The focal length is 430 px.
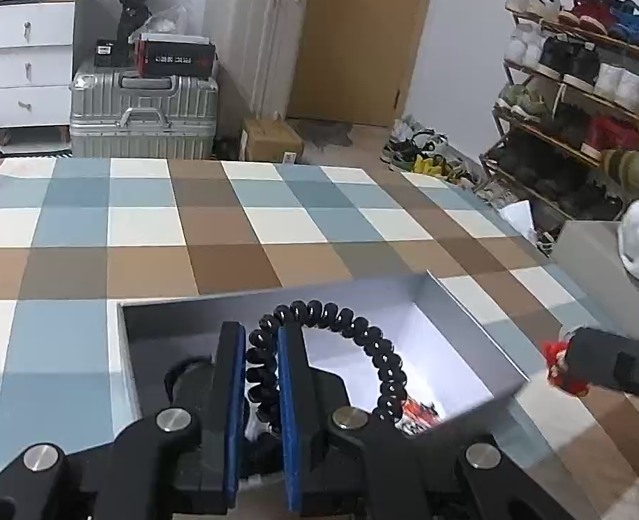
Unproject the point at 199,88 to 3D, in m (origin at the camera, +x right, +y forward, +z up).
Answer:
(-0.357, 1.194, 0.519)

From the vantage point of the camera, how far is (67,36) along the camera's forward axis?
110.7 cm

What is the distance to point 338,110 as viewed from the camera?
7.280 feet

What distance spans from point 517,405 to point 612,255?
265 millimetres

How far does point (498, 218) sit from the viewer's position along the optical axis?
542 mm

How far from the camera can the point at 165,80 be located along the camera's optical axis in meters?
1.144

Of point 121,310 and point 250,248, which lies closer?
point 121,310

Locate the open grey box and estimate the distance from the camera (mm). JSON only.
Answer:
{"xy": [190, 306], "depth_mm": 191}

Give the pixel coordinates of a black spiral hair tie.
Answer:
[372, 347]

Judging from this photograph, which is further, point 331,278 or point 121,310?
point 331,278

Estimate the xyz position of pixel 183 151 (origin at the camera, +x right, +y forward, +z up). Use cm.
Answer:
(-43.1, 129.0, 34.5)

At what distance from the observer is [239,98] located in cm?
146.4

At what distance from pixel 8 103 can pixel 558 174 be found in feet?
6.676

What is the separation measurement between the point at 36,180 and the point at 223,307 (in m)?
0.294

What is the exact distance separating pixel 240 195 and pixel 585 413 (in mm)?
374

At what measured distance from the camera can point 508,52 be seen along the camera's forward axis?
1377mm

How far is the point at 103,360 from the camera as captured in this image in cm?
21.8

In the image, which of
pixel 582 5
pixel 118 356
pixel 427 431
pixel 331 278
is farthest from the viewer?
pixel 582 5

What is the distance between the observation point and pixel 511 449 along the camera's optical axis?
0.233 meters
